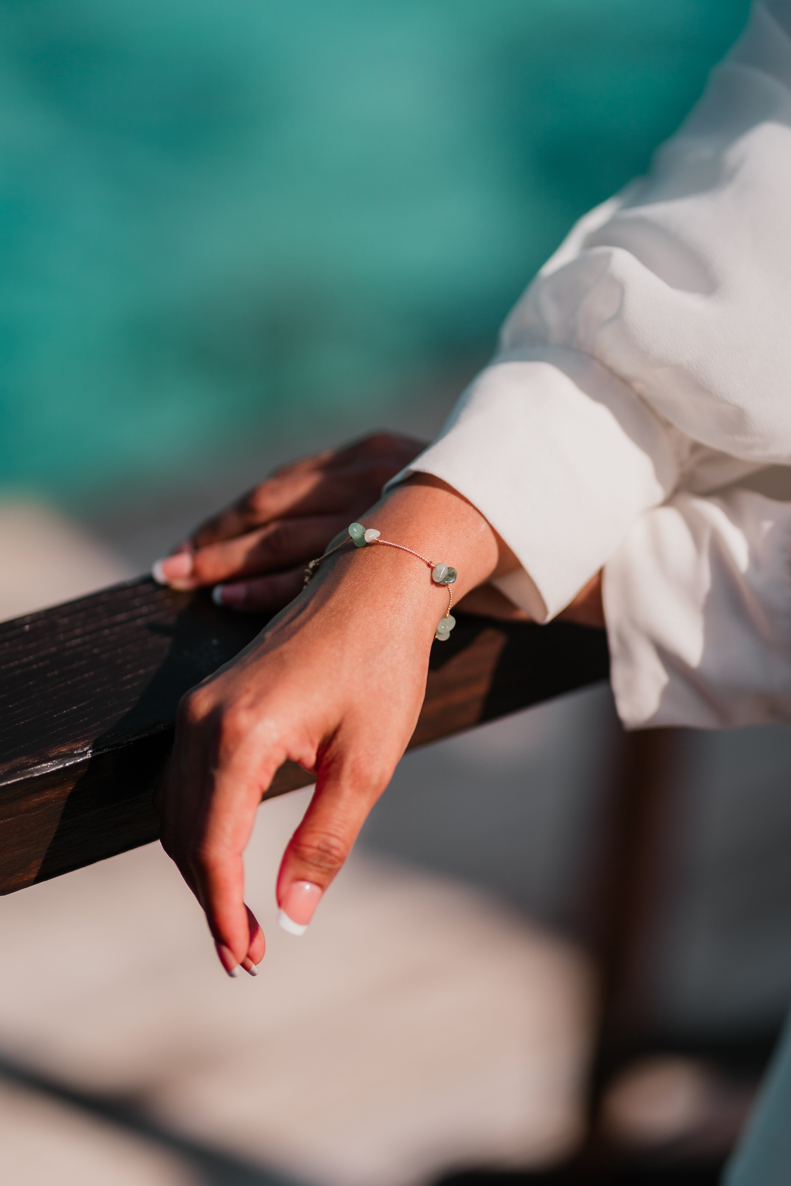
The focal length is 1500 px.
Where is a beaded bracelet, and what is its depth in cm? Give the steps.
Location: (375, 537)
Edges: (337, 543), (452, 598)
Size in pixels = sqrt((452 - 337)^2 + (598 - 543)^2) = 127 px
Actual size: about 5.2 cm
Distance from the camera = focal length * actual size / size in pixels = 1500 * 5.2 / 127 = 61.4 cm
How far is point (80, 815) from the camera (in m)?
0.58
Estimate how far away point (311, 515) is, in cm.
73.7
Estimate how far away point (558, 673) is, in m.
0.71
